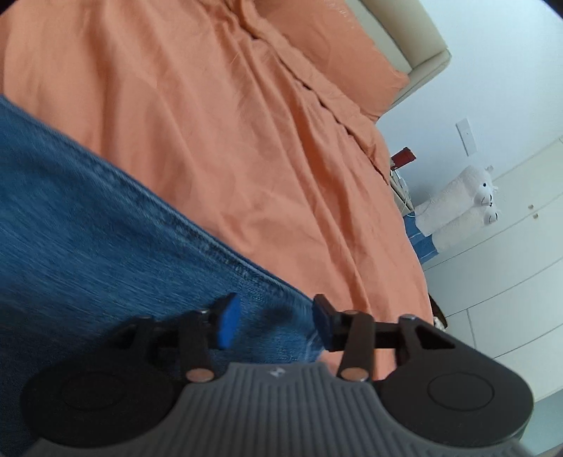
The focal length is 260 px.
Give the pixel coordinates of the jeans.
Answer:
[88, 229]

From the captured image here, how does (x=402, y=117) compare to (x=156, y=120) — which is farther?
(x=402, y=117)

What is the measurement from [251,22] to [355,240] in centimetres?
51.9

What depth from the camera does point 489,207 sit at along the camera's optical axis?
3.924ft

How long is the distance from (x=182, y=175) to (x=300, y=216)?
0.363 feet

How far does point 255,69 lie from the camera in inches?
13.69

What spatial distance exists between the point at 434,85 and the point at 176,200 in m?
1.430

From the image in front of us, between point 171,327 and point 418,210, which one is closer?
point 171,327

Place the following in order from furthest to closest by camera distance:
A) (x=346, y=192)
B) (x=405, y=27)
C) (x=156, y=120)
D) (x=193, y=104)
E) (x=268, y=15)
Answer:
(x=405, y=27) > (x=268, y=15) > (x=346, y=192) > (x=193, y=104) > (x=156, y=120)

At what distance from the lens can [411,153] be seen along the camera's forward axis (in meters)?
1.184

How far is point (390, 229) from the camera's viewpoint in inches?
18.09

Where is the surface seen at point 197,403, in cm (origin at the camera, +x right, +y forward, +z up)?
(-1.7, 4.6, -3.5)

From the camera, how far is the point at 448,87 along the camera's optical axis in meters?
1.013

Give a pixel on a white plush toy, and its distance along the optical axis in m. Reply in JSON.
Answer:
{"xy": [457, 207], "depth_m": 1.224}

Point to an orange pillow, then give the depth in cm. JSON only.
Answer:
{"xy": [352, 59], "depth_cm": 66.1}

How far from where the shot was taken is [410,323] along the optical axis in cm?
8.2

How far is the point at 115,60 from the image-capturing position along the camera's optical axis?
0.472 ft

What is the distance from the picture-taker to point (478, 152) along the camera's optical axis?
138.2cm

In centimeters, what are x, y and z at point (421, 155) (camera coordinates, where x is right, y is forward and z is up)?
(87.1, 137.9, 48.5)

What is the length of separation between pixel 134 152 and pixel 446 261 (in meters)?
2.098
